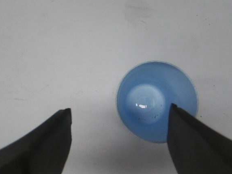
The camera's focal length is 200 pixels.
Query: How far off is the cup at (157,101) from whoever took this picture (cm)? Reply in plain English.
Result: The distance between the lens and the cup at (157,101) is 26.1 centimeters.
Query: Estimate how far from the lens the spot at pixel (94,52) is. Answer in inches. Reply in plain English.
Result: Along the camera's viewing axis, the spot at pixel (94,52) is 10.7 inches out.
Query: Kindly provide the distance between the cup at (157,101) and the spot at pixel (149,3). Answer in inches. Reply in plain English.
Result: The direct distance between the cup at (157,101) and the spot at pixel (149,3) works out to 5.5 inches.
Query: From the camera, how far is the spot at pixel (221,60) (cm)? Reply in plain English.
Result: The camera is separated from the spot at pixel (221,60) by 26.8 centimeters.
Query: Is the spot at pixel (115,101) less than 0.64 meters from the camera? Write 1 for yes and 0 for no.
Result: 1
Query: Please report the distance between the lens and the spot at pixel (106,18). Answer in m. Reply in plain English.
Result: From the lens, the spot at pixel (106,18) is about 0.278 meters away.
